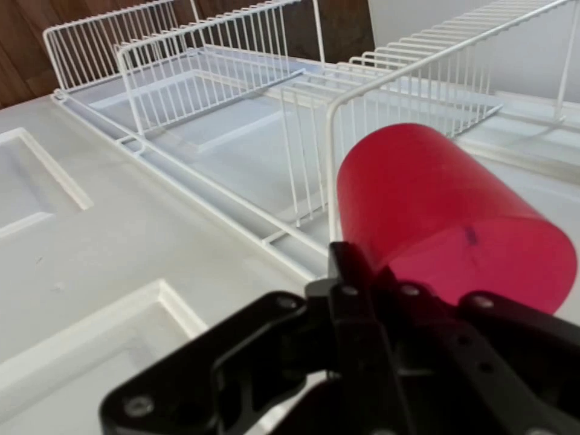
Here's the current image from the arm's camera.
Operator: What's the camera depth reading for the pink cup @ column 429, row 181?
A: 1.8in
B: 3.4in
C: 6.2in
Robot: C: 6.2in
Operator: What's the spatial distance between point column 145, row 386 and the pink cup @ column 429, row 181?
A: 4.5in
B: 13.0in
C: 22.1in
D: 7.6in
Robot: A: 4.5in
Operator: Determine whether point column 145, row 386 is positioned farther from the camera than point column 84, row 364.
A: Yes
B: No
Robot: B: No
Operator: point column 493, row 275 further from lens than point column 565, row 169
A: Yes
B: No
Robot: B: No
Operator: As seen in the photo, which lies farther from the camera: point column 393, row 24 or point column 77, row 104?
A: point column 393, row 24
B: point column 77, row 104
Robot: A: point column 393, row 24
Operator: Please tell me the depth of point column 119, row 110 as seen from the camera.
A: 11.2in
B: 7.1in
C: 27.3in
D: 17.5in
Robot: C: 27.3in
